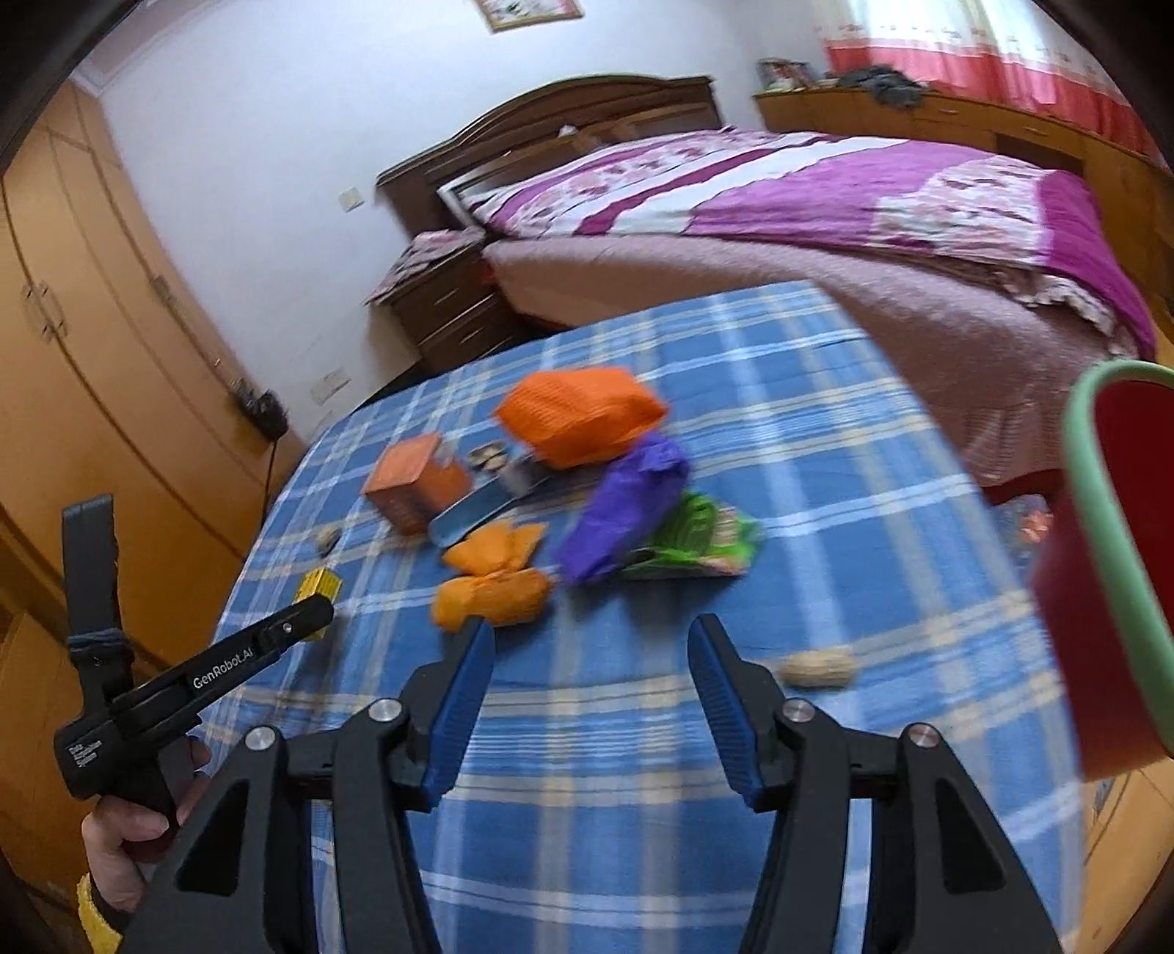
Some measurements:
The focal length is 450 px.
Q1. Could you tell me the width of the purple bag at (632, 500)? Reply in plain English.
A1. Probably around 3.2 cm.

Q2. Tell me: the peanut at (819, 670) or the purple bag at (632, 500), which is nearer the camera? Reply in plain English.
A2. That would be the peanut.

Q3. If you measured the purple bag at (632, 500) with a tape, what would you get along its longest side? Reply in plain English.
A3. around 7.5 cm

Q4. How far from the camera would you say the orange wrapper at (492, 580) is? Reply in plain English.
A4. I'd say 19.7 cm.

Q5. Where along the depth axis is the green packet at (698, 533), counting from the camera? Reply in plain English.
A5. About 19.5 cm from the camera.

